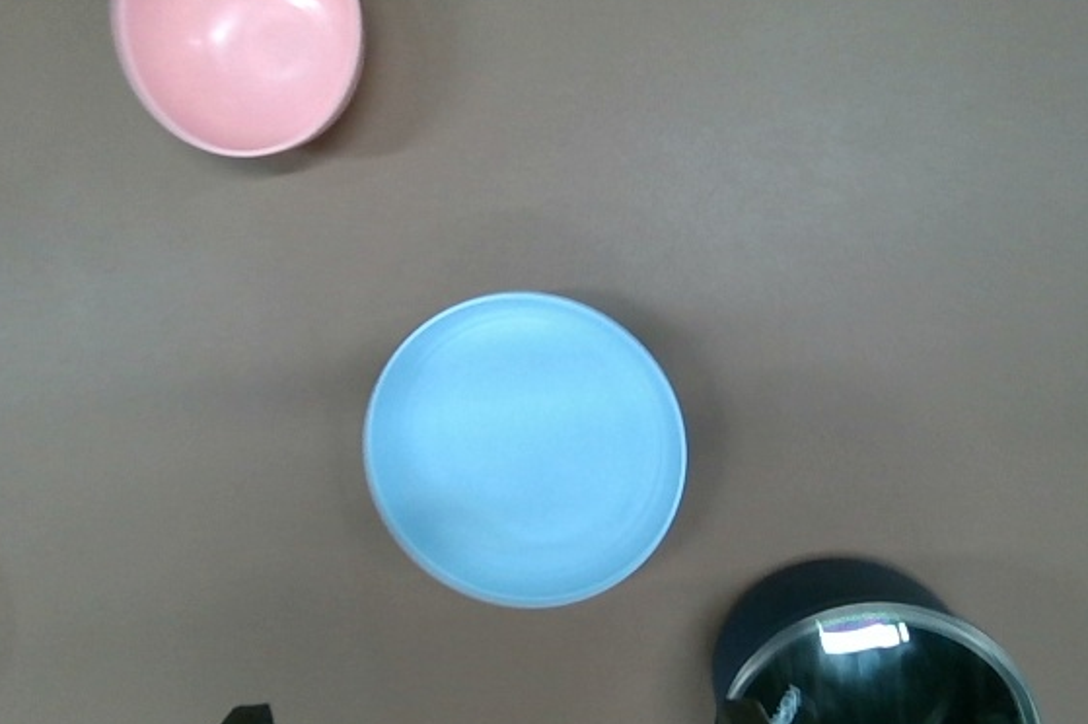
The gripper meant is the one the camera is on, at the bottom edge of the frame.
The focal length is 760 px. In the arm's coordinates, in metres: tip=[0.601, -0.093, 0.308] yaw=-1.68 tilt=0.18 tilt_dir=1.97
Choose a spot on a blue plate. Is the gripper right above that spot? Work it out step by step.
Blue plate: pixel (528, 433)
Where the gripper would land: (604, 434)
Offset right in the picture: about -0.048 m
Offset up in the picture: about 0.000 m
Picture right, in the arm's axes = (cos(yaw), sin(yaw)) = (cos(-1.68), sin(-1.68)) = (-0.109, -0.994)
Picture up, in the arm's axes = (-sin(yaw), cos(yaw)) = (0.994, -0.109)
Move = offset right * picture right + offset up * picture up = -0.048 * (-0.109, -0.994) + 0.000 * (0.994, -0.109) = (0.005, 0.048) m
Goal = tip + move = (0.601, -0.093) + (0.005, 0.048) = (0.606, -0.045) m
Distance to move = sqrt(0.005^2 + 0.048^2) = 0.048 m
Lined up (within 0.02 m)? 0.048 >= 0.02, so no
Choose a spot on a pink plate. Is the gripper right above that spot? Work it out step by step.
Pink plate: pixel (242, 59)
Where the gripper would land: (604, 434)
Offset right in the picture: about -0.215 m
Offset up in the picture: about 0.226 m
Picture right, in the arm's axes = (cos(yaw), sin(yaw)) = (cos(-1.68), sin(-1.68)) = (-0.109, -0.994)
Picture up, in the arm's axes = (-sin(yaw), cos(yaw)) = (0.994, -0.109)
Move = offset right * picture right + offset up * picture up = -0.215 * (-0.109, -0.994) + 0.226 * (0.994, -0.109) = (0.248, 0.189) m
Goal = tip + move = (0.601, -0.093) + (0.248, 0.189) = (0.849, 0.096) m
Distance to move = sqrt(0.248^2 + 0.189^2) = 0.312 m
Lined up (within 0.02 m)? 0.312 >= 0.02, so no
